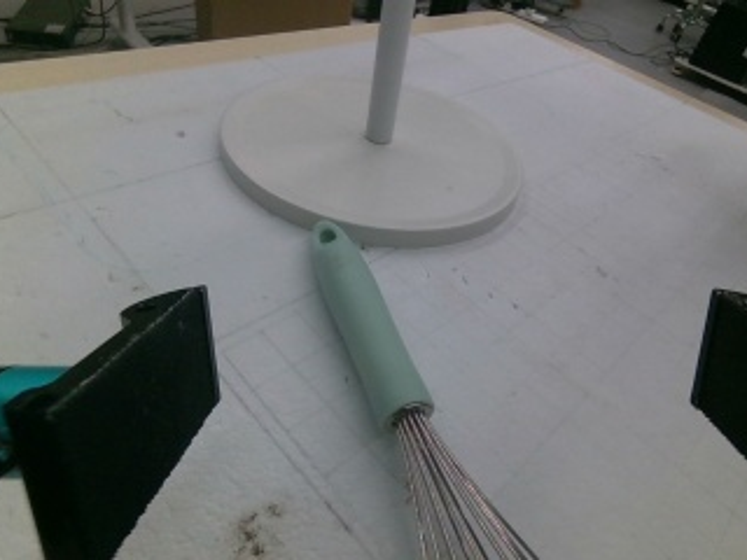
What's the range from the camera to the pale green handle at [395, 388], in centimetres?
18.9 centimetres
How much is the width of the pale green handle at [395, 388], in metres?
0.022 metres
